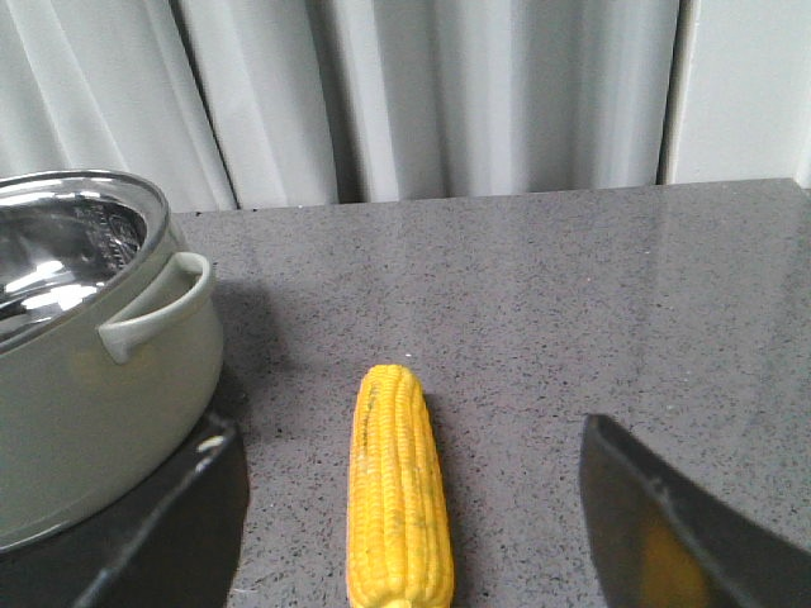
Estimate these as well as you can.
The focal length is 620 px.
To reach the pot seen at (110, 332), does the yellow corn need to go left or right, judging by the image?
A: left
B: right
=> A: left
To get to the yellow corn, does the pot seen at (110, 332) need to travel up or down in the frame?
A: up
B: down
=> B: down
